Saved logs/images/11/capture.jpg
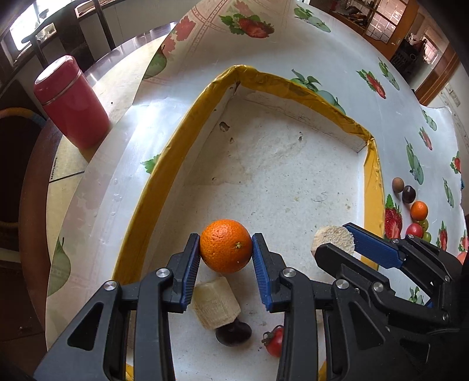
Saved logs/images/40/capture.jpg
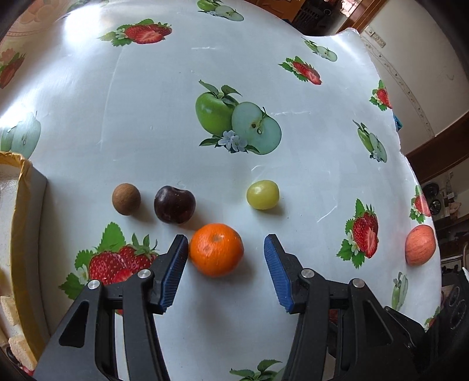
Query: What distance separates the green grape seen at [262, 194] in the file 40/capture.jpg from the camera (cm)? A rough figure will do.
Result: 14 cm
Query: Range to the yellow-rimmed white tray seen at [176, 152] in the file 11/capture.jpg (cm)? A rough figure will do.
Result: 12 cm
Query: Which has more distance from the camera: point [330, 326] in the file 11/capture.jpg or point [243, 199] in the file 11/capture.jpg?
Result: Point [243, 199] in the file 11/capture.jpg
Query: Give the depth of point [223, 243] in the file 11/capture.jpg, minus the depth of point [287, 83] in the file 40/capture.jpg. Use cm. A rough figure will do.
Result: -10 cm
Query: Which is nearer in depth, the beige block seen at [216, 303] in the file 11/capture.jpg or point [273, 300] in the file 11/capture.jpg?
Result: Point [273, 300] in the file 11/capture.jpg
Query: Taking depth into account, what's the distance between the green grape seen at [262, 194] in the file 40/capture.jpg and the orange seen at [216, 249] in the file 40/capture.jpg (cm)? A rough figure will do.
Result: 6 cm
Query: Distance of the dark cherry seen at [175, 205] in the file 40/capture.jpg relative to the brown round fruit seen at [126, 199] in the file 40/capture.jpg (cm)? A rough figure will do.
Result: 3 cm
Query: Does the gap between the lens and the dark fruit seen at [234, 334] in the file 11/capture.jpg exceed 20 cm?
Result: No
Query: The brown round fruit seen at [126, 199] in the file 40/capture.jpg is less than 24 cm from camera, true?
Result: Yes
